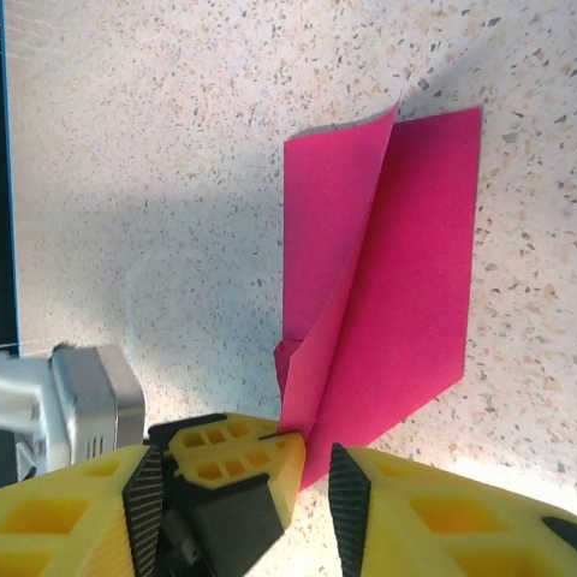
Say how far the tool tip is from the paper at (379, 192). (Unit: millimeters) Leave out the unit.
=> 133
